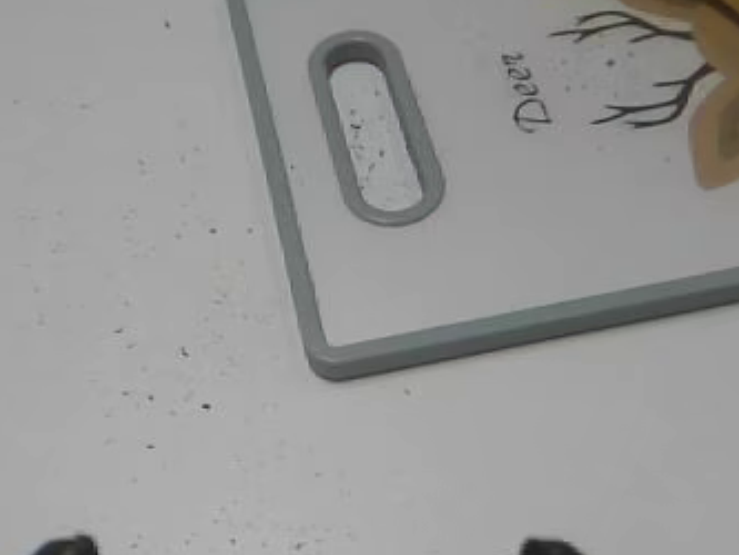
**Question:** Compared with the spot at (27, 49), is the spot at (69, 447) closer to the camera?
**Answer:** Yep

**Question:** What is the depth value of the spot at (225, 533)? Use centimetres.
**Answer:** 35.3

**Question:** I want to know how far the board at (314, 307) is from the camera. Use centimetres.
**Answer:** 40.1

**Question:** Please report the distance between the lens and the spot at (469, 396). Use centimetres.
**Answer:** 38.1

